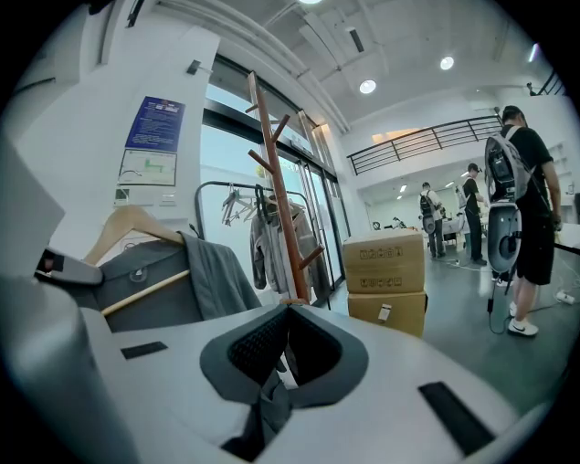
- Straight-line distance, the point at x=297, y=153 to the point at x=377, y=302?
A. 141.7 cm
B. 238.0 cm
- B.
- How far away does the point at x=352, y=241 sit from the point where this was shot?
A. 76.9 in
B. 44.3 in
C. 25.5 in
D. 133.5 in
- C.
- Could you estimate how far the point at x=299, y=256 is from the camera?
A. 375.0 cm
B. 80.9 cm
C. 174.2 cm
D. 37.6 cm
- D.
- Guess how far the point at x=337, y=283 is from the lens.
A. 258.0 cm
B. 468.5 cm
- A.
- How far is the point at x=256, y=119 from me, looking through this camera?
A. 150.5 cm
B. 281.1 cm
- A.
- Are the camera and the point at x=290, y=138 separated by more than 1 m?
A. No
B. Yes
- B.
